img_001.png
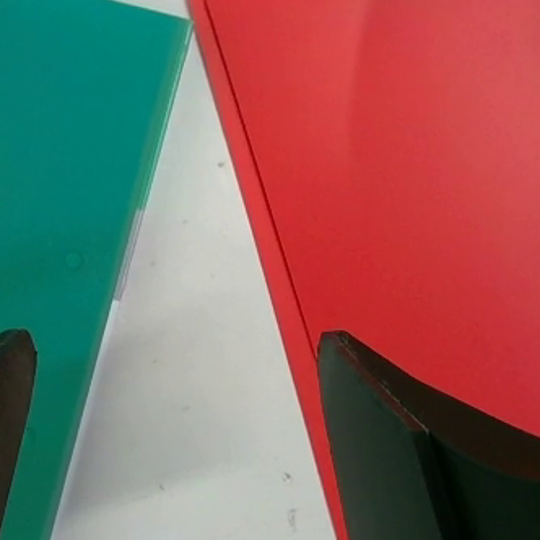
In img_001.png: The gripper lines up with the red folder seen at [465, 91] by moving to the right.
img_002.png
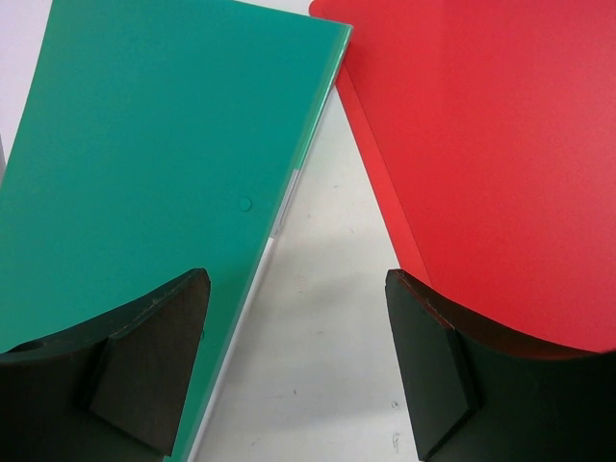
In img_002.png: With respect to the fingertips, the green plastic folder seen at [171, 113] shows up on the left side of the frame.
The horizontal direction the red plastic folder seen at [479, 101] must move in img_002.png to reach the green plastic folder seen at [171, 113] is left.
